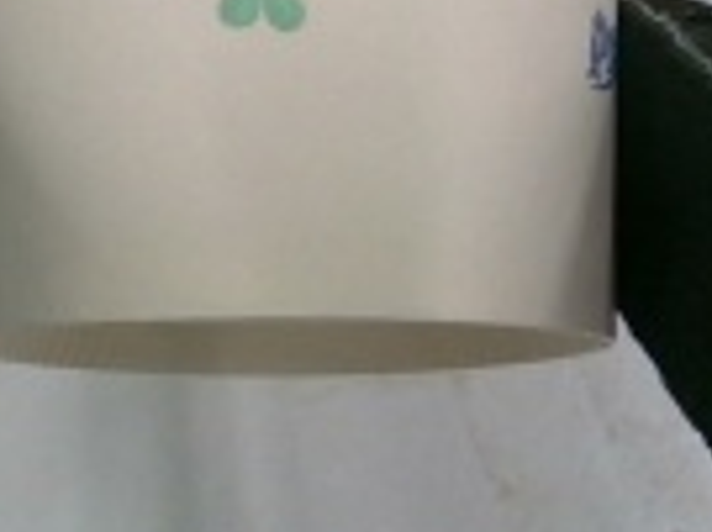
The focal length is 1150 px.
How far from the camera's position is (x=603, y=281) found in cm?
9.0

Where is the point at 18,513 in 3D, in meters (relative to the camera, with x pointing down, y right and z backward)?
(0.047, -0.064, -0.215)

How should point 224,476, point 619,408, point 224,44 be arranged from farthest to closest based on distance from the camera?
point 619,408, point 224,476, point 224,44

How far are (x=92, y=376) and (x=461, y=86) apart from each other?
0.18 meters

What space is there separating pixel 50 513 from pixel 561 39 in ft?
0.54

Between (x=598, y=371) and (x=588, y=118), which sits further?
(x=598, y=371)

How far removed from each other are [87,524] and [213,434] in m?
0.03

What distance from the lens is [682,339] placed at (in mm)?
89

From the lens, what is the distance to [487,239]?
7.7 centimetres

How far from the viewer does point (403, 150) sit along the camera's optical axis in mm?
74

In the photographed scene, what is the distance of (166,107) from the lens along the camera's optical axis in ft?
0.23

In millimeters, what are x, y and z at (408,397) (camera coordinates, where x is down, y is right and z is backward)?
(26, 10, -243)

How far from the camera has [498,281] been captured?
78 mm

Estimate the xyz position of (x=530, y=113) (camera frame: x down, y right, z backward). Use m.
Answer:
(-0.010, 0.011, -0.079)

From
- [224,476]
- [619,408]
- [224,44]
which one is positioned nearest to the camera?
[224,44]

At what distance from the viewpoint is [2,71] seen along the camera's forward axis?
0.250ft

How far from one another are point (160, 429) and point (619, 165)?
154mm

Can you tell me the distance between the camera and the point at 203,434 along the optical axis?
0.23m

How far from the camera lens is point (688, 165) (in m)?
0.09

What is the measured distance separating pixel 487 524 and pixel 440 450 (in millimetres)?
18

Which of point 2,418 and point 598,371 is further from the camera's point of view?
point 598,371

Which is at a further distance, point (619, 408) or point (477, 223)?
point (619, 408)
